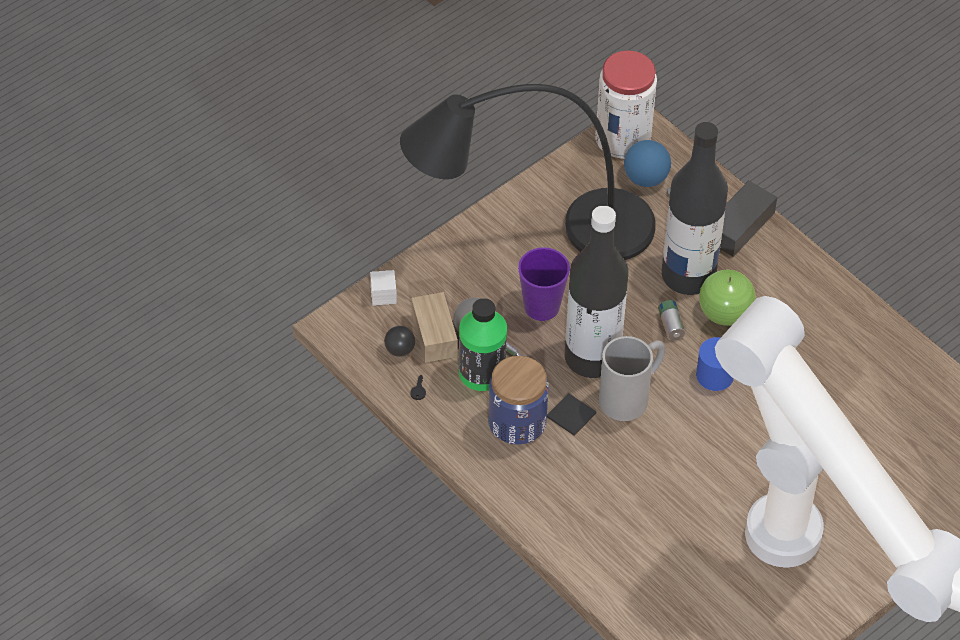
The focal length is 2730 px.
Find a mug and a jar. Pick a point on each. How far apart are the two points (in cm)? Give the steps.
Mug: at (627, 376), depth ≈ 354.7 cm
Jar: at (626, 100), depth ≈ 379.3 cm
Gap across the image ≈ 37.9 cm
Depth gap = 379.3 - 354.7 = 24.6 cm
Straight-line distance = sqrt(gap across the image^2 + depth gap^2) = sqrt(37.9^2 + 24.6^2) = 45.2 cm
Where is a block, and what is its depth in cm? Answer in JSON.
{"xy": [745, 216], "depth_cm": 379.1}
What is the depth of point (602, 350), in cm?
362.0
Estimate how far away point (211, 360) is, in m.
4.83
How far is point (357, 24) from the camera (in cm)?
531.7
